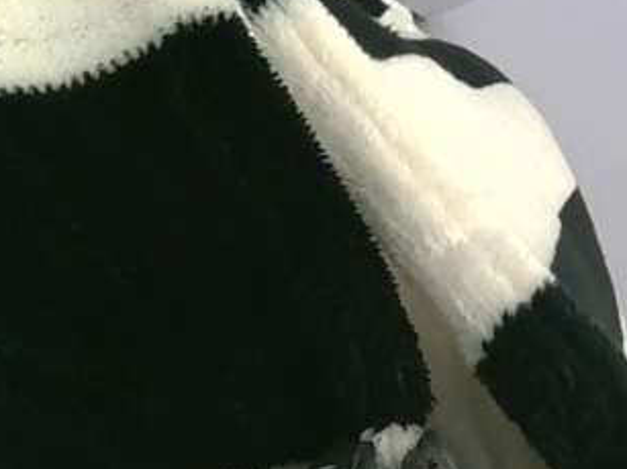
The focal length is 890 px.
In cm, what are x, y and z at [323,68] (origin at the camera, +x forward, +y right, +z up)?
(14.3, 0.2, 2.6)

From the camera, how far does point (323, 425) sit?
152 millimetres

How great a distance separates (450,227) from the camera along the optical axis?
135 mm

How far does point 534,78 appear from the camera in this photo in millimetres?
811

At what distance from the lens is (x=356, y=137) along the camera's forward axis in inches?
5.54

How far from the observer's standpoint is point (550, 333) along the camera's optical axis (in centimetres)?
12.5

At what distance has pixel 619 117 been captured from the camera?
762 millimetres

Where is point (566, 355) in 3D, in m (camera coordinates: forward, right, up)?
(0.123, 0.036, -0.017)

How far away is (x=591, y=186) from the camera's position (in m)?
0.768

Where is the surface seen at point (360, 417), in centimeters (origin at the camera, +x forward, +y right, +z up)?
(14.2, 0.8, -3.0)

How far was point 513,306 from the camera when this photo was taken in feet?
0.424

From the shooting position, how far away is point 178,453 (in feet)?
0.529
